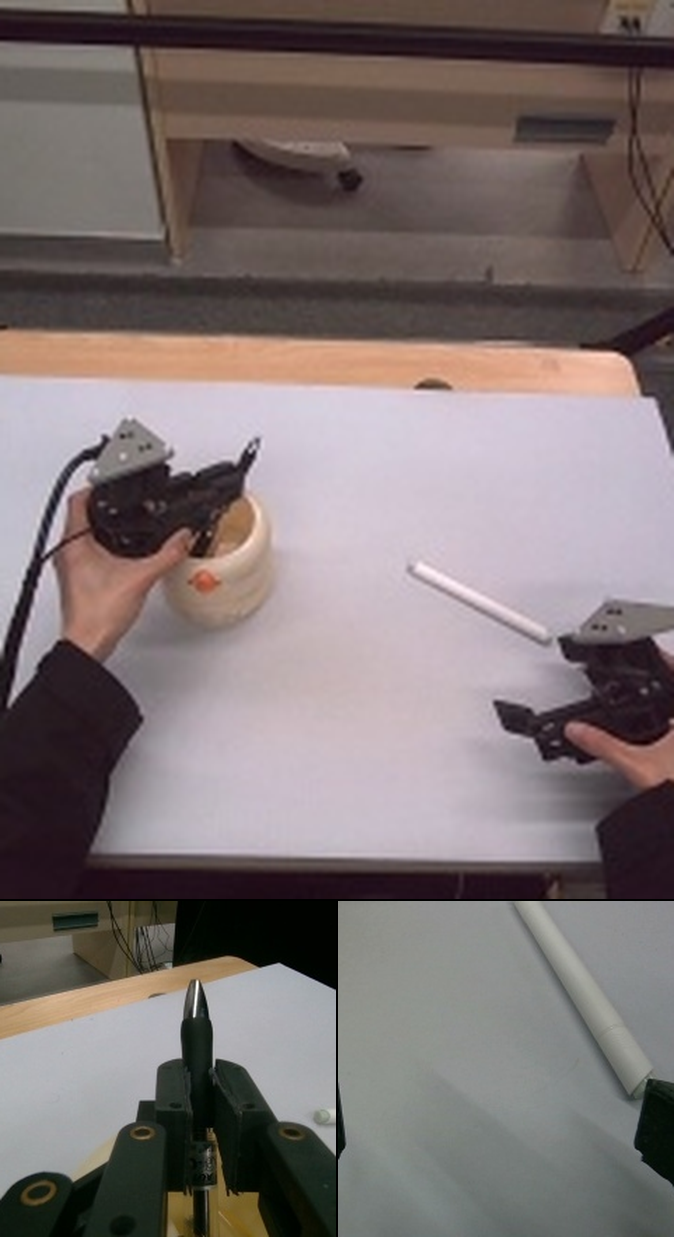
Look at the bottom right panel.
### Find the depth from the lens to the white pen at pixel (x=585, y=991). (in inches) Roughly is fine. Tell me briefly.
Approximately 6 inches.

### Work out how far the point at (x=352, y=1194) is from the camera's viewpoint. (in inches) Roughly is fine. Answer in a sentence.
That's 4 inches.

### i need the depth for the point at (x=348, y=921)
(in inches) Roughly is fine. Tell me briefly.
About 8 inches.

